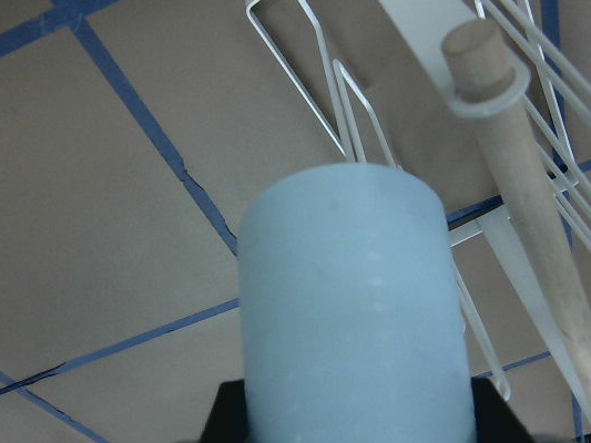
**Give a pixel on the cup, and its distance along the optical axis in inches.**
x=352, y=316, 4.9 inches

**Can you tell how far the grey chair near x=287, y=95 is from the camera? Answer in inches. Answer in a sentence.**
I can't tell, because I don't see any grey chair.

